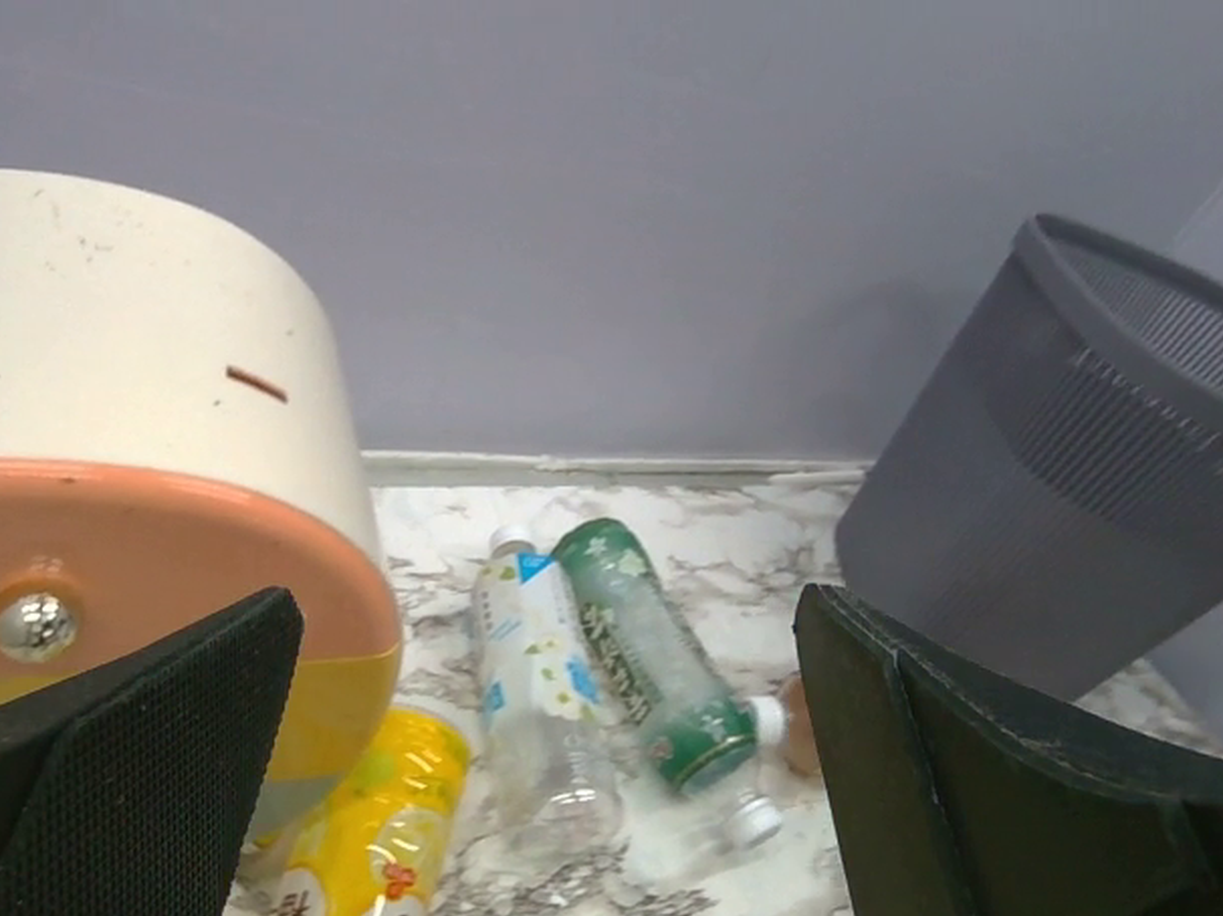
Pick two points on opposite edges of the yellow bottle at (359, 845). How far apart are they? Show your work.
Physical size ~ 6.2 cm
Endpoints: (306, 827), (440, 873)
Apparent size = sqrt((440 - 306)**2 + (873 - 827)**2) = 142 px
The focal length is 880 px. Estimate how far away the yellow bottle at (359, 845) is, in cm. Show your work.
Distance from the camera = focal length * physical size / apparent size = 880 * 6.2 / 142 = 38.4 cm
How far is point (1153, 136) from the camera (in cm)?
71.2
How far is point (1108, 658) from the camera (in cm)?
63.4
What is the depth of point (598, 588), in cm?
55.2
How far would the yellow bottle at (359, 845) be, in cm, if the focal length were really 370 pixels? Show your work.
Distance from the camera = focal length * physical size / apparent size = 370 * 6.2 / 142 = 16.2 cm
